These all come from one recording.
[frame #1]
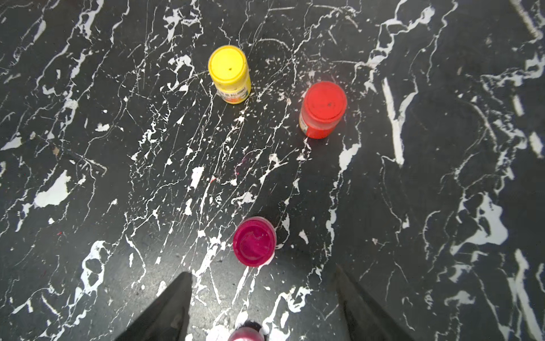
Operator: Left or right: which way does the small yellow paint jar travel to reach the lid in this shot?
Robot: right
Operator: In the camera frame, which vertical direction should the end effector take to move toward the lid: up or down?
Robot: up
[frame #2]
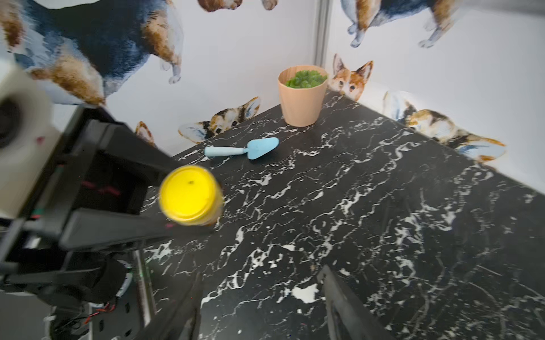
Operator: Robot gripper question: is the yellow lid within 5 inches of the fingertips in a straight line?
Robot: yes
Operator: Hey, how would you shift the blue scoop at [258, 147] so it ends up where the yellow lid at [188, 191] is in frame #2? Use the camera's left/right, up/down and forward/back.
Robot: left by 0.9 inches, down by 2.9 inches, back by 16.1 inches
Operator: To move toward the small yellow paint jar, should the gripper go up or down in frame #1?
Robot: up
